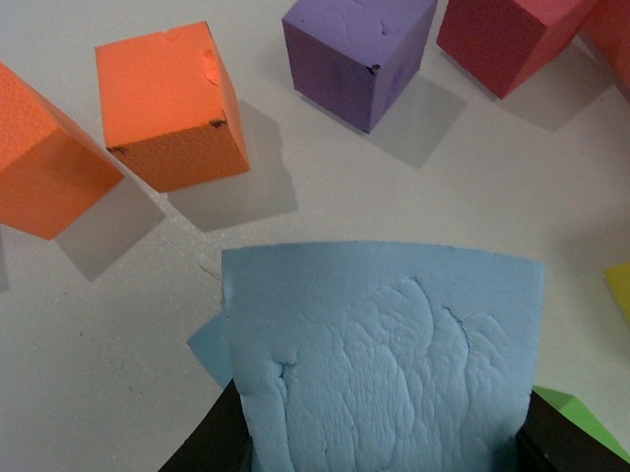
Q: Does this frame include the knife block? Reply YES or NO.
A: NO
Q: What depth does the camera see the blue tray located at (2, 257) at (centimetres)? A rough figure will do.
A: I can't tell, because I don't see any blue tray.
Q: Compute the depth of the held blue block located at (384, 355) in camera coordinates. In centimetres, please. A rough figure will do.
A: Approximately 7 centimeters.
